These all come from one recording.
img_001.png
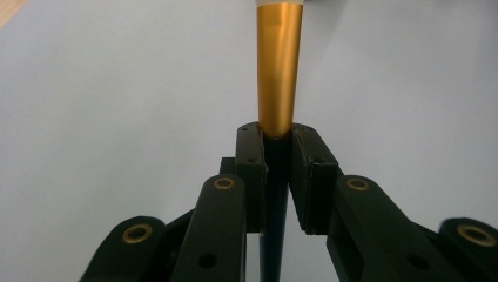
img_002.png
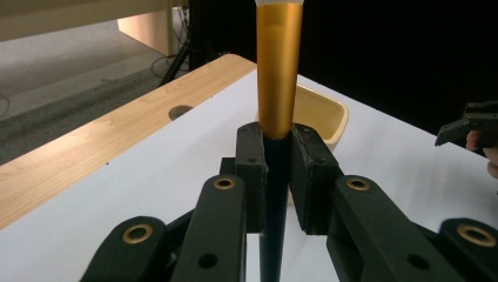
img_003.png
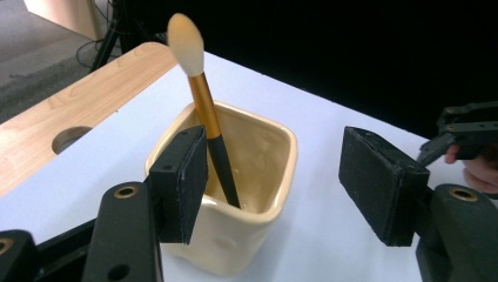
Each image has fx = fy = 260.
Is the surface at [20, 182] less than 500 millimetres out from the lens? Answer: yes
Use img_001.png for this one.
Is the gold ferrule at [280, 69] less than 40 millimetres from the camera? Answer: no
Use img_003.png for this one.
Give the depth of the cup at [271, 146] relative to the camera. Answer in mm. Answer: 198 millimetres or so.
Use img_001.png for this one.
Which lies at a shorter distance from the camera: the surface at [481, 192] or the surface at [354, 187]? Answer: The surface at [354, 187] sits closer.
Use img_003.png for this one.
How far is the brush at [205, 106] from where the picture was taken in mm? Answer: 172 millimetres from the camera.
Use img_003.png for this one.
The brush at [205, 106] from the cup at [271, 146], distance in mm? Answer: Best guess: 59 millimetres.
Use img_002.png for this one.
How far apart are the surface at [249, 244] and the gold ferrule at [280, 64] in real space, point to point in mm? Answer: About 227 millimetres apart.
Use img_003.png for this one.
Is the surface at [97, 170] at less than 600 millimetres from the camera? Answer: yes
